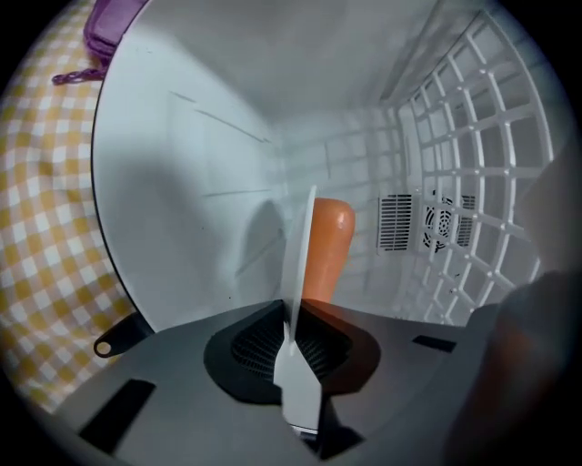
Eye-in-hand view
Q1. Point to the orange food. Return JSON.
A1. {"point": [329, 241]}

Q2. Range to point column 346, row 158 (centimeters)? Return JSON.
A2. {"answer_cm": 15.5}

